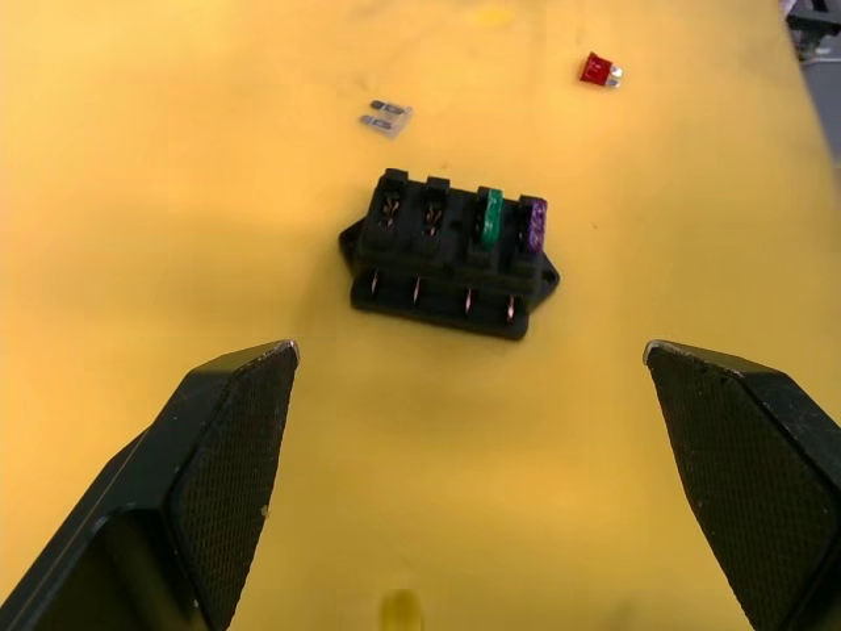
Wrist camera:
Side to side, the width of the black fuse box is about 4.7 cm.
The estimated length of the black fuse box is 8.2 cm.
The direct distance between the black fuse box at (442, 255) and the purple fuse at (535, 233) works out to 3.1 cm.
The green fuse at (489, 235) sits 16.7 cm from the camera.
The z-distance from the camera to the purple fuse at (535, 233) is 16.7 cm.
